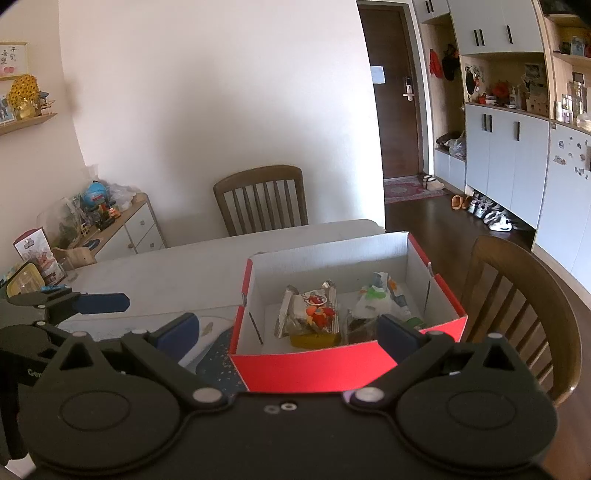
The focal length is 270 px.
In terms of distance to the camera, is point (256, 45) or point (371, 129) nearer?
point (256, 45)

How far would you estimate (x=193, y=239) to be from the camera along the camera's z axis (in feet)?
4.932

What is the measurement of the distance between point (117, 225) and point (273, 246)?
33.36 inches

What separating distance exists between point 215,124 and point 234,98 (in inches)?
6.30

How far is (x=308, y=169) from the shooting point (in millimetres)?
1348

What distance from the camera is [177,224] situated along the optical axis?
4.750 feet

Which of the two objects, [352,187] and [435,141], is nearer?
[352,187]

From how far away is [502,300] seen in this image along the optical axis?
116.4 cm

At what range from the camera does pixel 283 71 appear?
109.0 centimetres

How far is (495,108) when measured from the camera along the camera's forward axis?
4.762 ft

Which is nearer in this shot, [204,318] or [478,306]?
[204,318]

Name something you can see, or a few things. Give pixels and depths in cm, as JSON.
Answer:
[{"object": "crumpled silver snack bag", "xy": [314, 314], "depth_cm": 35.8}]

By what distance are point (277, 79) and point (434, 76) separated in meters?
2.185

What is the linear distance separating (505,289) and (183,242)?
1896mm

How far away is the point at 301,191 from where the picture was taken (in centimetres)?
130.8

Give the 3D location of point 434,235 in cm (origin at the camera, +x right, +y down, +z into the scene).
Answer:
(112.4, -12.8, 191.9)

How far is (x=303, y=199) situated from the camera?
52.33 inches

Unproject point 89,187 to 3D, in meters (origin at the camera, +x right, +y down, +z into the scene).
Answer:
(-1.076, -0.347, 1.174)
